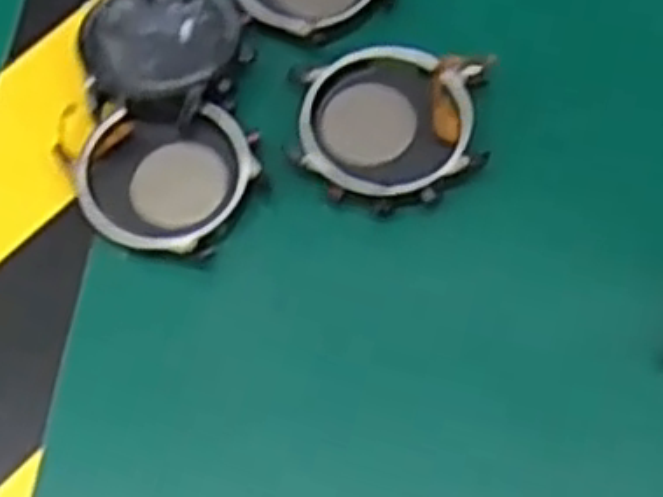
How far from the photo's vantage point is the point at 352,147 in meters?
0.294

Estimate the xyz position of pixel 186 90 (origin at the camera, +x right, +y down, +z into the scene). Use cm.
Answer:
(-3.9, -4.3, 29.3)

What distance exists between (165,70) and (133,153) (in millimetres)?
24

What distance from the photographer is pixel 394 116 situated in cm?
29.8

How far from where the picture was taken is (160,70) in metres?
0.293

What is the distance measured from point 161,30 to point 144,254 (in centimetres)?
6.3

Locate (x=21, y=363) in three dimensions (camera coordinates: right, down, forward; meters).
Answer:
(-0.083, 0.031, 0.295)

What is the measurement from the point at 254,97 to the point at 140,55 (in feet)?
0.107

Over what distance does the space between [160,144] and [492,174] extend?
0.090m

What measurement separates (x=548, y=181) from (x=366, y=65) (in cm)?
5.9

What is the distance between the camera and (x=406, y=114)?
0.977 ft

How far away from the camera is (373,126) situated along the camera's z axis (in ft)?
0.973

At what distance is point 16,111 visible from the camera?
0.986 feet

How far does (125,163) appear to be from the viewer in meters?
0.292

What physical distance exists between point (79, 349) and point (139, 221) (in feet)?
0.120

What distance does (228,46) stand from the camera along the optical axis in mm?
299

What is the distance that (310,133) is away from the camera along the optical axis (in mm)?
294

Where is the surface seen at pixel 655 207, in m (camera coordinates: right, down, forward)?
(0.087, -0.011, 0.297)
